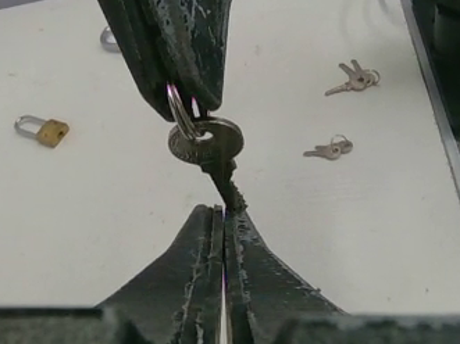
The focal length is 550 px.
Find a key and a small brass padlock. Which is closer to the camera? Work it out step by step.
Key: pixel (214, 150), depth ≈ 11.4 cm
Small brass padlock: pixel (47, 132), depth ≈ 61.4 cm
Depths: 11.4 < 61.4
Answer: key
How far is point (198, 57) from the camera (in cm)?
10.5
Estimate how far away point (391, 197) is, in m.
0.468
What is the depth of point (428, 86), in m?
0.536
